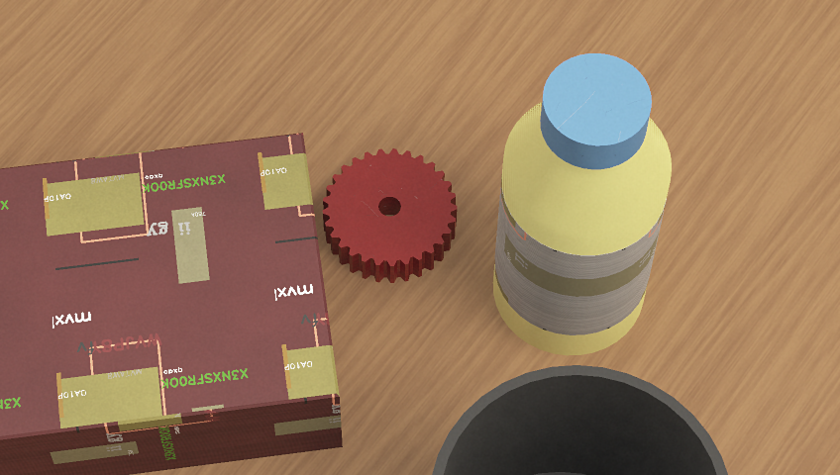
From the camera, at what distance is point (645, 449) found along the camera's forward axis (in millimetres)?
631

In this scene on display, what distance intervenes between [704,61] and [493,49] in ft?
0.236

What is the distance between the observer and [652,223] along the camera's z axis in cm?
62.9

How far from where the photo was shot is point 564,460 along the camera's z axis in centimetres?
65.7

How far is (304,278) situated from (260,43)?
119 millimetres

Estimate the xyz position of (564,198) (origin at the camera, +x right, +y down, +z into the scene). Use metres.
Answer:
(0.041, -0.011, 0.612)

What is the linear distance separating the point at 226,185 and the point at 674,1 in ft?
0.595

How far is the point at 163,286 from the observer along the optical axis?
2.145 ft

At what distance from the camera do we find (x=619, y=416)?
2.037ft

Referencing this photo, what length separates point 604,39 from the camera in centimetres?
74.5

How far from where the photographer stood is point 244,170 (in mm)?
673

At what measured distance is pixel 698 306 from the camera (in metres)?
0.697

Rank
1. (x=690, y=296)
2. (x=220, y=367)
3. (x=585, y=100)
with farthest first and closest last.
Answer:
(x=690, y=296), (x=220, y=367), (x=585, y=100)

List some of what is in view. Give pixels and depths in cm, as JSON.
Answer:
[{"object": "bottle", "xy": [580, 208], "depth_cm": 61.3}]

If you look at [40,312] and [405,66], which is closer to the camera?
[40,312]

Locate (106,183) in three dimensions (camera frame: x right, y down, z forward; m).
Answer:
(-0.097, -0.017, 0.670)

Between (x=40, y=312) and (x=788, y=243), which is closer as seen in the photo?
(x=40, y=312)

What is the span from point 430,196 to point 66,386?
137 mm
